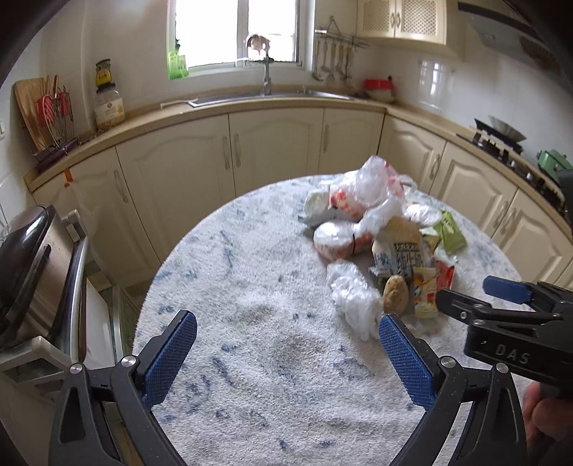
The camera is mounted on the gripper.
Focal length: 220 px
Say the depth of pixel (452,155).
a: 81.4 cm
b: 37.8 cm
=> a
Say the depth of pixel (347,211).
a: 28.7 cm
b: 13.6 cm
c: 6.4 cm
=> a
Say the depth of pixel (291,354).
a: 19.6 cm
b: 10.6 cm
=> a
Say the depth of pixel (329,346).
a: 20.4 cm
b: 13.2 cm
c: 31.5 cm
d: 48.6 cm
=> a
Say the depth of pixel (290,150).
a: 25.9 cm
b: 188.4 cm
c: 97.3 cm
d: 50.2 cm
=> c
